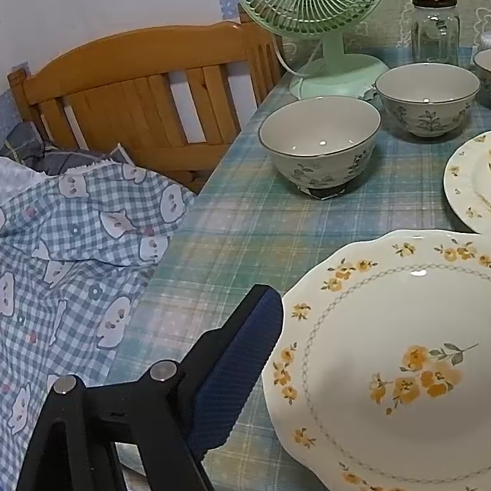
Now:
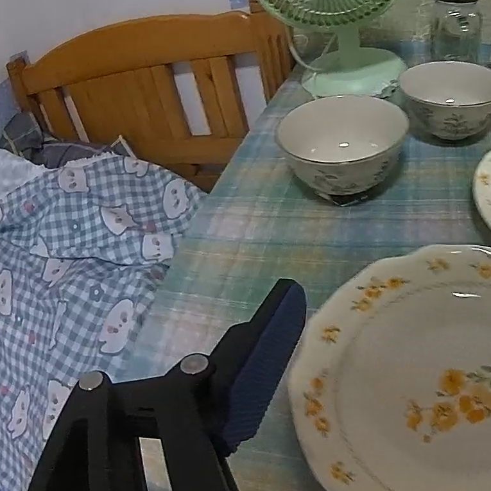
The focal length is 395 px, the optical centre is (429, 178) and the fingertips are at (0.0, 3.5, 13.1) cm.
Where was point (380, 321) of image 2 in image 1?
[348, 300]
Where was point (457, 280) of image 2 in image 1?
[423, 263]
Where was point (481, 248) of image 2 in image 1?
[446, 233]
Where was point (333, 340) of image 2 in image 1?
[303, 316]
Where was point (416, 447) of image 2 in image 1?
[377, 418]
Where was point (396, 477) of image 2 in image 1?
[356, 444]
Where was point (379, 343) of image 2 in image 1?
[347, 321]
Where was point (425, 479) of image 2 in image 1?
[384, 448]
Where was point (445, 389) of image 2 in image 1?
[408, 364]
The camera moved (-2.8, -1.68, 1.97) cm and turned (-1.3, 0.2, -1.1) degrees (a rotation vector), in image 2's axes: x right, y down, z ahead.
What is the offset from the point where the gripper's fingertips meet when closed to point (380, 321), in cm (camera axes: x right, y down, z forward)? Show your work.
Same point in image 1: (348, 300)
Lens distortion: small
Corrected for the turn = (348, 300) rotated by (1.3, -0.2, 1.1) degrees = (345, 289)
Shift in x = 345 − 380 = -35 px
Pixels from centre = 345 − 429 = -84 px
Depth = (focal length × move right − pixels from centre × move ahead) / shift = (395 × (-2.8) − (-84) × 1.97) / (-35) = (-1106 − (-165.48)) / (-35) = -940.52 / (-35) = 26.9 cm
Right of the camera ≈ -3.6 cm
Down from the camera ≈ 10.2 cm
Offset = (right, down, depth) − fingertips = (-3.6, 10.2, 26.9) − (0.0, 3.5, 13.1) = (-3.6, 6.7, 13.8) cm
Between the fingers? no
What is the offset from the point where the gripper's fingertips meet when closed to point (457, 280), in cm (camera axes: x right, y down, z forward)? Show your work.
Same point in image 1: (423, 263)
Lens distortion: small
Corrected for the turn = (423, 263) rotated by (1.3, -0.2, 1.1) degrees = (420, 254)
Shift in x = 420 − 457 = -37 px
Pixels from centre = 420 − 429 = -9 px
Depth = (focal length × move right − pixels from centre × move ahead) / shift = (395 × (-2.8) − (-9) × 1.97) / (-37) = (-1106 − (-17.73)) / (-37) = -1088.27 / (-37) = 29.4 cm
Right of the camera = (x − centre x) × depth / focal length = (457 − 429) × 29.4 / 395 = 2.1 cm
Down from the camera = (y − centre y) × depth / focal length = (280 − 178) × 29.4 / 395 = 7.6 cm
Offset = (right, down, depth) − fingertips = (2.1, 7.6, 29.4) − (0.0, 3.5, 13.1) = (2.1, 4.1, 16.3) cm
Between the fingers? no
